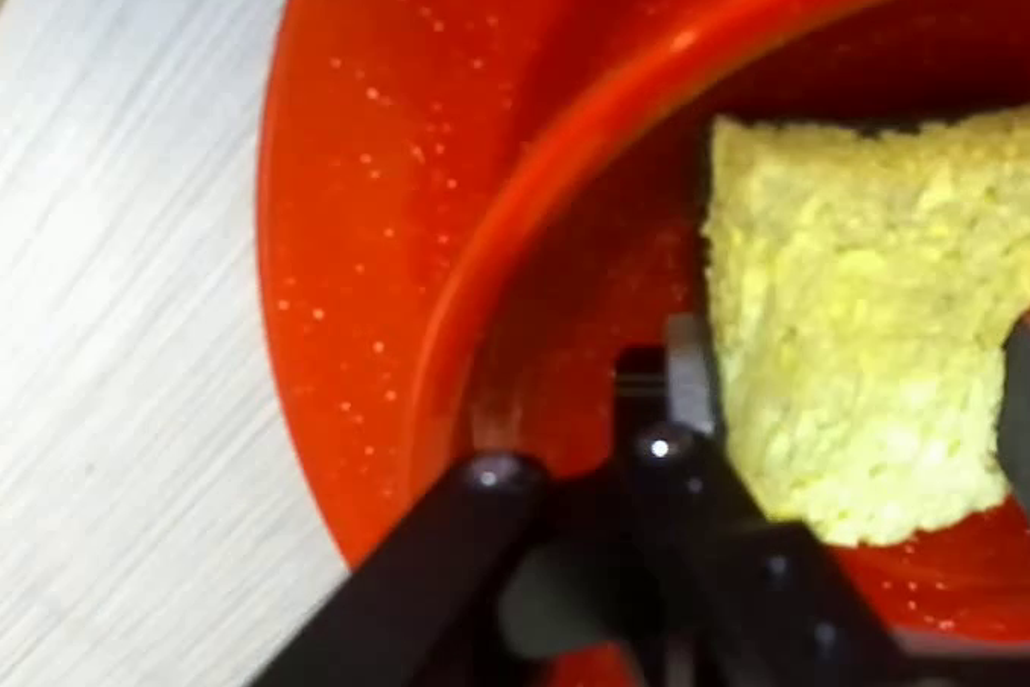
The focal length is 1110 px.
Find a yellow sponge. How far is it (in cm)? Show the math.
Location: (883, 234)
Opposite edges: (891, 133), (908, 537)
Apparent size = sqrt((908 - 891)^2 + (537 - 133)^2) = 404 px
Actual size: about 6.0 cm
Depth = focal length * actual size / apparent size = 1110 * 6.0 / 404 = 16.5 cm
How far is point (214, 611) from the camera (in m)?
0.238
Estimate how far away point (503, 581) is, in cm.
10.8
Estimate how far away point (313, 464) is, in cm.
18.6
